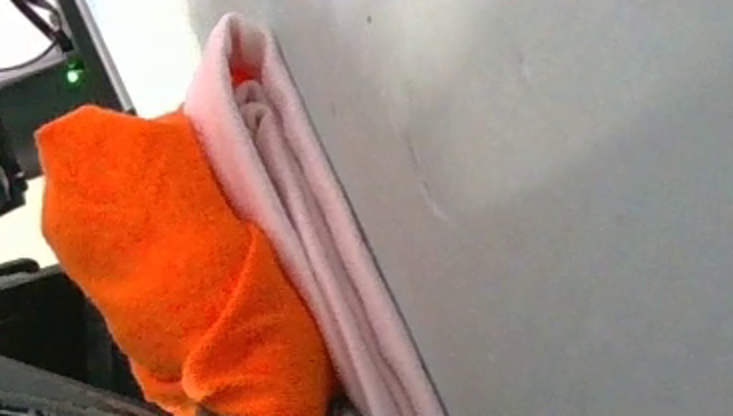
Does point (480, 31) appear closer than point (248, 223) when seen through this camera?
Yes

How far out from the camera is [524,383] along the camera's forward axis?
9.9 cm

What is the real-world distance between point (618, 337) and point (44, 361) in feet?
0.540

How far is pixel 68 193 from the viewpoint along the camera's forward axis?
139mm

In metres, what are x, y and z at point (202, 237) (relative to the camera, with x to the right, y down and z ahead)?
(-0.026, 0.005, 0.137)

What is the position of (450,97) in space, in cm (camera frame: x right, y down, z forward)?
(0.8, -1.1, 9.2)

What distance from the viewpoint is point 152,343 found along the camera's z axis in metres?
0.135

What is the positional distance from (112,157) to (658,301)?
9.7cm

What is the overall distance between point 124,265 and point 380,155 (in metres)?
0.047

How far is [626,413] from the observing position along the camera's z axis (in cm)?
7.9

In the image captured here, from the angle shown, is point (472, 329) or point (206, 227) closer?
point (472, 329)

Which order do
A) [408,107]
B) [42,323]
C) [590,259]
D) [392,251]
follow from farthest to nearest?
[42,323] > [392,251] > [408,107] > [590,259]

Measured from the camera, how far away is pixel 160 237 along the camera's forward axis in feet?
0.447

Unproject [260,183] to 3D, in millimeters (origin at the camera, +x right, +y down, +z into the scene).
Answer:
(-17, -4, 140)

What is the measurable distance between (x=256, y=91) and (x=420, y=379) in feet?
0.192

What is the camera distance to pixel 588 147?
7.1 cm

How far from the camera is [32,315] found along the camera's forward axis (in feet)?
0.661

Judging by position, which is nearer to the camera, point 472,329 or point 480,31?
point 480,31

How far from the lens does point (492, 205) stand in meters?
0.091

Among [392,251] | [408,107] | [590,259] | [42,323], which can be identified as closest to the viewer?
[590,259]

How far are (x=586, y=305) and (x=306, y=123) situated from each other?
0.077 m

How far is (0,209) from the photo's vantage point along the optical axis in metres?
0.496
